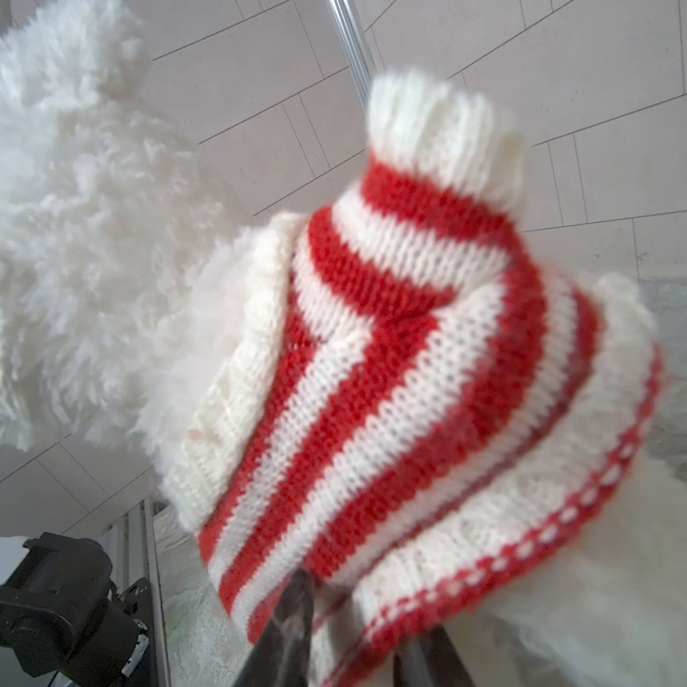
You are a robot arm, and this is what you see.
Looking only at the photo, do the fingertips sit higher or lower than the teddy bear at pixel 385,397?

Lower

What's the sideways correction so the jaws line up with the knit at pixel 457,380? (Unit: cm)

Right 1.9 cm

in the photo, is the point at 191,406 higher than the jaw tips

Yes

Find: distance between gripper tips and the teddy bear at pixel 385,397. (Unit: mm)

Roughly 54 mm

